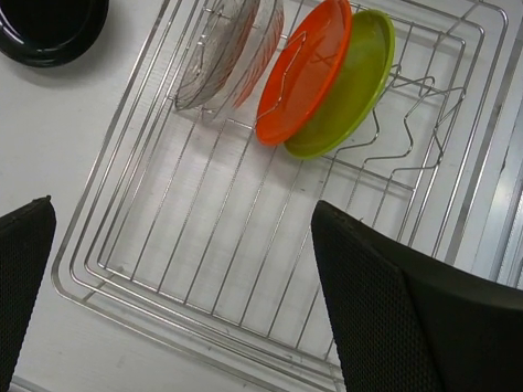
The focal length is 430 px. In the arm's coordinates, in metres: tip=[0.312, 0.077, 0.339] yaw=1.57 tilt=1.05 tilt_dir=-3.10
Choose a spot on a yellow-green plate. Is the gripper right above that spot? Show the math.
Yellow-green plate: pixel (355, 93)
Spot straight below the gripper: (217, 223)
Offset right in the image ≈ 0.120 m
Offset up in the image ≈ 0.106 m
Image right, in the arm's axes = (cos(yaw), sin(yaw)) = (cos(1.57), sin(1.57)) = (0.001, 1.000)
Image up, in the arm's axes = (-sin(yaw), cos(yaw)) = (-1.000, 0.001)
Move = offset right · image right + offset up · image up = 0.120 · (0.001, 1.000) + 0.106 · (-1.000, 0.001) = (-0.106, 0.120) m
New position = tip + move = (0.312, 0.077) + (-0.106, 0.120) = (0.206, 0.197) m
Distance to move = √((-0.106)² + 0.120²) = 0.160 m
Lined up (within 0.02 m)? 0.160 ≥ 0.02, so no
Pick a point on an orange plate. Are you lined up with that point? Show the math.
Orange plate: pixel (303, 74)
Spot straight below the gripper: (217, 223)
Offset right in the image ≈ 0.085 m
Offset up in the image ≈ 0.138 m
Image right, in the arm's axes = (cos(yaw), sin(yaw)) = (cos(1.57), sin(1.57)) = (0.001, 1.000)
Image up, in the arm's axes = (-sin(yaw), cos(yaw)) = (-1.000, 0.001)
Move = offset right · image right + offset up · image up = 0.085 · (0.001, 1.000) + 0.138 · (-1.000, 0.001) = (-0.138, 0.085) m
New position = tip + move = (0.312, 0.077) + (-0.138, 0.085) = (0.174, 0.162) m
Distance to move = √((-0.138)² + 0.085²) = 0.162 m
Lined up (within 0.02 m)? 0.162 ≥ 0.02, so no
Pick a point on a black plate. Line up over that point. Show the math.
Black plate: pixel (43, 19)
Spot straight below the gripper: (217, 223)
Offset right in the image ≈ -0.190 m
Offset up in the image ≈ 0.222 m
Image right, in the arm's axes = (cos(yaw), sin(yaw)) = (cos(1.57), sin(1.57)) = (0.001, 1.000)
Image up, in the arm's axes = (-sin(yaw), cos(yaw)) = (-1.000, 0.001)
Move = offset right · image right + offset up · image up = -0.190 · (0.001, 1.000) + 0.222 · (-1.000, 0.001) = (-0.222, -0.190) m
New position = tip + move = (0.312, 0.077) + (-0.222, -0.190) = (0.090, -0.113) m
Distance to move = √((-0.222)² + (-0.190)²) = 0.292 m
Lined up before moving (within 0.02 m)? 0.292 ≥ 0.02, so no
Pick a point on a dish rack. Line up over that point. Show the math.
Dish rack: pixel (185, 247)
Spot straight below the gripper: (217, 223)
Offset right in the image ≈ -0.034 m
Offset up in the image ≈ -0.026 m
Image right, in the arm's axes = (cos(yaw), sin(yaw)) = (cos(1.57), sin(1.57)) = (0.001, 1.000)
Image up, in the arm's axes = (-sin(yaw), cos(yaw)) = (-1.000, 0.001)
Move = offset right · image right + offset up · image up = -0.034 · (0.001, 1.000) + (-0.026) · (-1.000, 0.001) = (0.026, -0.034) m
New position = tip + move = (0.312, 0.077) + (0.026, -0.034) = (0.338, 0.043) m
Distance to move = √(0.026² + (-0.034)²) = 0.043 m
Lined up before moving (within 0.02 m)? 0.043 ≥ 0.02, so no
